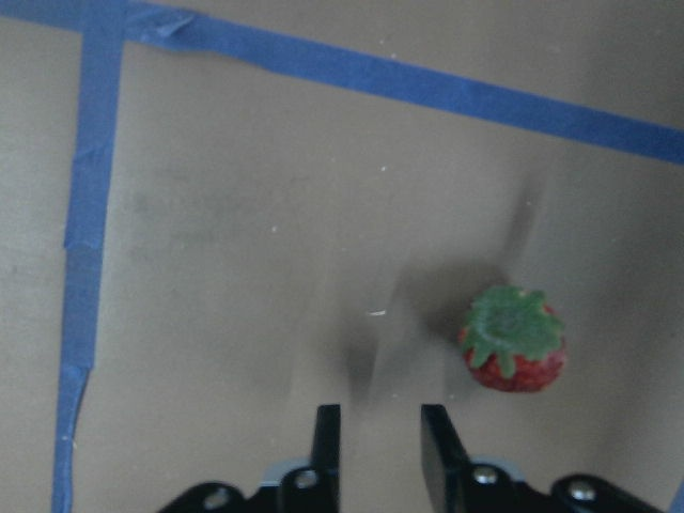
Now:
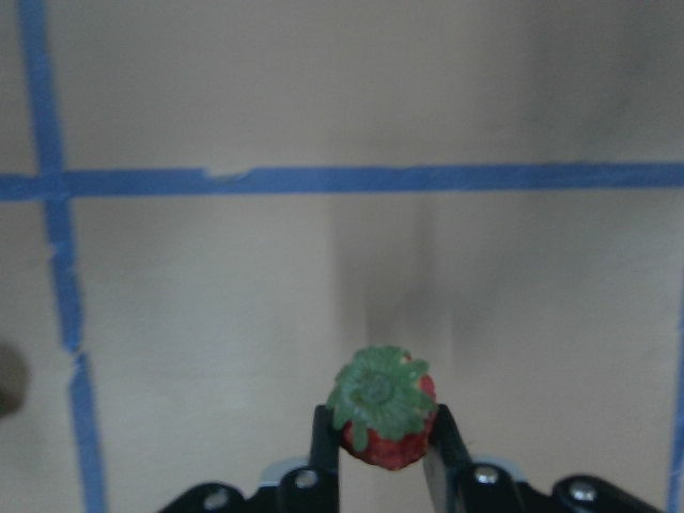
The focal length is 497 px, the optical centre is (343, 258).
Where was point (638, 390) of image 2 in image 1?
[20, 320]
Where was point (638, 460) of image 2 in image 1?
[29, 411]
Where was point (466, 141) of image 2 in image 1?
out of view
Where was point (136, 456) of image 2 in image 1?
out of view
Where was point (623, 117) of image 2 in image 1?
out of view
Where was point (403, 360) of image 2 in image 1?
moved
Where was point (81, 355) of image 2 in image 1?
out of view
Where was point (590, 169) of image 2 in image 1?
out of view
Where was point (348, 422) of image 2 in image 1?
moved
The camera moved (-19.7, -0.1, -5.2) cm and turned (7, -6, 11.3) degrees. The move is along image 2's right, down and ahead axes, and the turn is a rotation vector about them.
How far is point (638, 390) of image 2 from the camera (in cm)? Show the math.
Same point in image 1: (20, 320)
Lens distortion: small
With the camera's turn undone = (20, 320) rotated by (-7, 6, -11.3) degrees = (104, 433)
Disparity in x = 104 - 638 = -534 px
Pixels from centre = 104 - 343 = -239 px
Depth = (focal length * move right - pixels from centre * move ahead) / disparity = (497 * (-19.7) - (-239) * (-5.2)) / (-534) = (-9790.9 - 1242.8) / (-534) = -11033.7 / (-534) = 20.7 cm
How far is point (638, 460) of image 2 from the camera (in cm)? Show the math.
Same point in image 1: (29, 411)
Lens distortion: small
With the camera's turn undone = (29, 411) rotated by (-7, 6, -11.3) degrees = (124, 524)
Disparity in x = 124 - 638 = -514 px
Pixels from centre = 124 - 343 = -219 px
Depth = (focal length * move right - pixels from centre * move ahead) / disparity = (497 * (-19.7) - (-219) * (-5.2)) / (-514) = (-9790.9 - 1138.8) / (-514) = -10929.7 / (-514) = 21.3 cm
